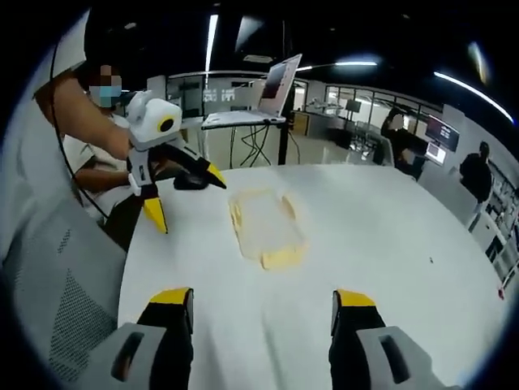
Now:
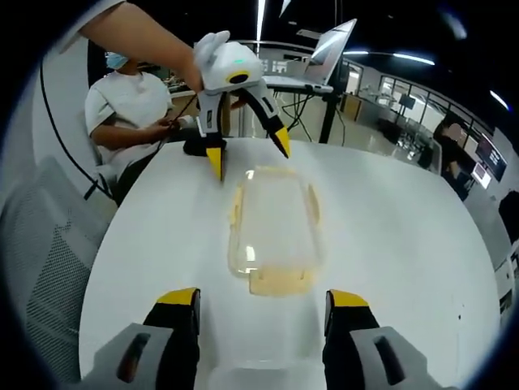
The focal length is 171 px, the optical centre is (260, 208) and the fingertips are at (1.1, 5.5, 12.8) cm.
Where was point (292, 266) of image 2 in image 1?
[286, 249]
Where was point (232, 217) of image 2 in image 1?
[235, 225]
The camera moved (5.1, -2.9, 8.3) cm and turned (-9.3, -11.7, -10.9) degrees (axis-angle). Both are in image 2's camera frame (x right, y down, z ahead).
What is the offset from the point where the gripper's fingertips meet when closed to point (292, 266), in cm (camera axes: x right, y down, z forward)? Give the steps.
Same point in image 1: (286, 249)
Lens distortion: small
Without the rotation = (286, 249) rotated by (9.3, 11.7, 10.9) degrees = (316, 229)
Parallax in y = 229 - 266 = -37 px
Pixels from centre = 229 - 208 = 21 px
Depth = (focal length * move down - pixels from centre * move ahead) / parallax = (171 * (-2.9) - 21 * 8.3) / (-37) = (-495.9 - 174.3) / (-37) = -670.2 / (-37) = 18.1 cm
Right of the camera ≈ 3.6 cm
Down from the camera ≈ 6.5 cm
From the fingertips = (right, down, depth) - fingertips = (3.6, 6.5, 18.1) - (1.1, 5.5, 12.8) = (2.5, 1.0, 5.3) cm
Is that point where the fingertips would close? no
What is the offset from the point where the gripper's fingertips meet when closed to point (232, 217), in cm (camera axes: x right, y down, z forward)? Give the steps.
Same point in image 1: (235, 225)
Lens distortion: small
Without the rotation = (235, 225) rotated by (9.3, 11.7, 10.9) degrees = (270, 196)
Parallax in x = 270 - 232 = 38 px
Pixels from centre = 270 - 260 = 10 px
Depth = (focal length * move right - pixels from centre * move ahead) / parallax = (171 * 5.1 - 10 * 8.3) / 38 = (872.1 - 83) / 38 = 789.1 / 38 = 20.8 cm
Right of the camera = (x - centre x) * depth / focal length = (232 - 260) * 20.8 / 171 = -3.4 cm
Down from the camera = (y - centre y) * depth / focal length = (217 - 208) * 20.8 / 171 = 1.1 cm
From the fingertips = (right, down, depth) - fingertips = (-3.4, 1.1, 20.8) - (1.1, 5.5, 12.8) = (-4.5, -4.4, 8.0) cm
Is that point where the fingertips would close? no
